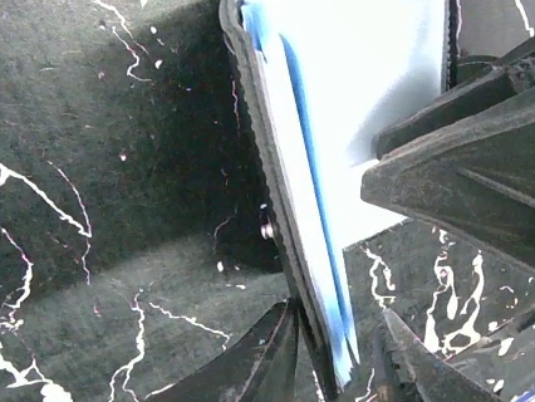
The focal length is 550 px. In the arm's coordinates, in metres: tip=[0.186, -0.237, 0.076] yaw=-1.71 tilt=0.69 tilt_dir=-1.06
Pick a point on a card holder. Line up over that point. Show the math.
Card holder: at (340, 35)
Where the gripper would land: (332, 312)
Error right in the picture ≈ 0.038 m
Error up in the picture ≈ 0.064 m
Picture right, in the arm's axes = (cos(yaw), sin(yaw)) = (cos(-1.71), sin(-1.71)) = (-0.139, -0.990)
Picture up, in the arm's axes = (-sin(yaw), cos(yaw)) = (0.990, -0.139)
Move = error right * picture right + error up * picture up = 0.038 * (-0.139, -0.990) + 0.064 * (0.990, -0.139) = (0.058, -0.047) m
New position = tip + move = (0.186, -0.237) + (0.058, -0.047) = (0.244, -0.284) m
Distance to move = sqrt(0.058^2 + (-0.047)^2) = 0.075 m
Lined up already (within 0.02 m)? 0.075 >= 0.02, so no
